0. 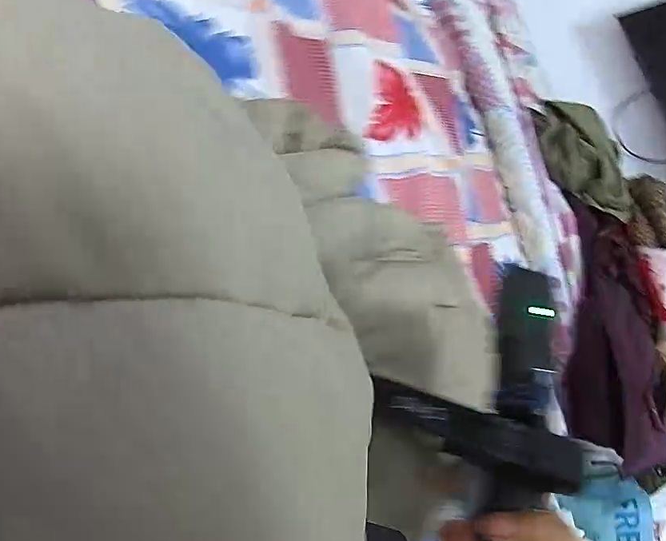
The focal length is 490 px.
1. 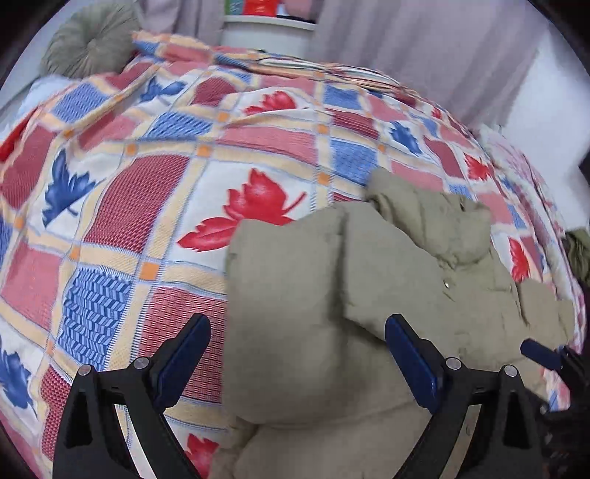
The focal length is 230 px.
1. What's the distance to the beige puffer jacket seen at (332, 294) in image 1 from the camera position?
0.191 m.
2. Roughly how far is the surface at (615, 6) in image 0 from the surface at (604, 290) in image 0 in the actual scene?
0.876 m.
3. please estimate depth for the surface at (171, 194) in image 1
0.234 m.
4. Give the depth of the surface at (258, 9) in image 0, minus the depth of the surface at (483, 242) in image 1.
0.198 m.
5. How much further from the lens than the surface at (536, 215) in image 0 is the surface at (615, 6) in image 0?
0.223 m.
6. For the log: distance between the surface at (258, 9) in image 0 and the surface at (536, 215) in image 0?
0.590 m.
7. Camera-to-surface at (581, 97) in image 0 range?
1.172 m.
